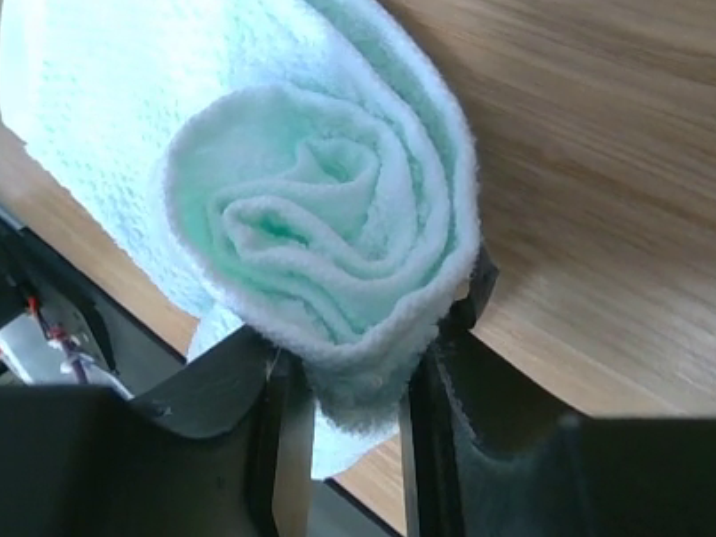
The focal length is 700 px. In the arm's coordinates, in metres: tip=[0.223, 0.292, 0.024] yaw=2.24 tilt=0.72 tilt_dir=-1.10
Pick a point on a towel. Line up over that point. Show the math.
Towel: pixel (253, 128)
Where the gripper would land: (398, 248)
Gap right in the picture ≈ -0.015 m
Gap up in the picture ≈ 0.040 m
Picture right, in the arm's axes = (cos(yaw), sin(yaw)) = (cos(2.24), sin(2.24)) = (-0.620, 0.784)
Picture up, in the arm's axes = (-sin(yaw), cos(yaw)) = (-0.784, -0.620)
Move = gap right · picture right + gap up · picture up = -0.015 · (-0.620, 0.784) + 0.040 · (-0.784, -0.620) = (-0.022, -0.037) m
New position = tip + move = (0.223, 0.292) + (-0.022, -0.037) = (0.201, 0.255) m
Length of the move = √((-0.022)² + (-0.037)²) = 0.043 m
Lined up already (within 0.02 m)? 0.043 ≥ 0.02, so no
